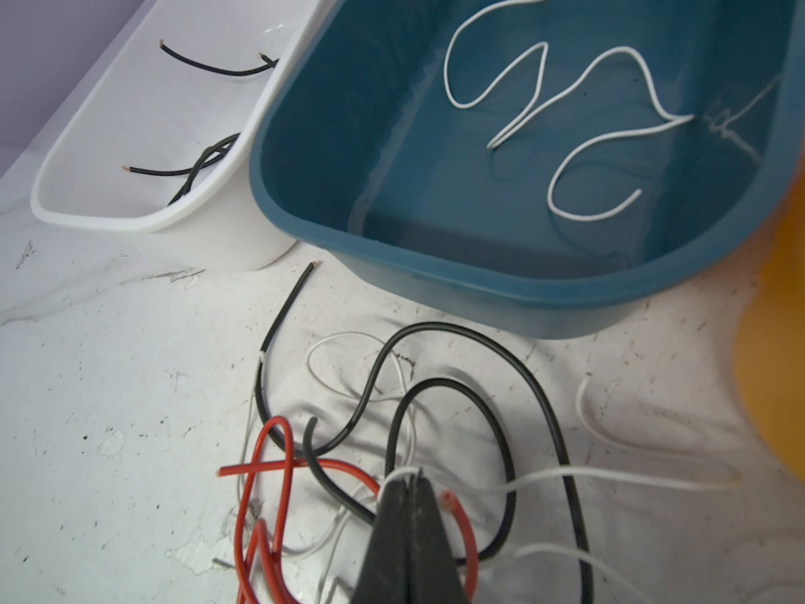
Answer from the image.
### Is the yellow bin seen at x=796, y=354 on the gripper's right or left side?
right

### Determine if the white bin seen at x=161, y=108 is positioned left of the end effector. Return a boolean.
true

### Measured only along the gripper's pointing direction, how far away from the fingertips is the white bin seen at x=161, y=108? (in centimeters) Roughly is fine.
approximately 23 cm

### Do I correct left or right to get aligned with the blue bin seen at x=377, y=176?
left

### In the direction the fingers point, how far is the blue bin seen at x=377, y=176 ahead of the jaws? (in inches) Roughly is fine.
approximately 5 in

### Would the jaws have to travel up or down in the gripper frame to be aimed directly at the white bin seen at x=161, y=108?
up

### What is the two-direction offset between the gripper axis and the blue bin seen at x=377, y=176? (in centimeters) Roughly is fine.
left: 1 cm and up: 6 cm

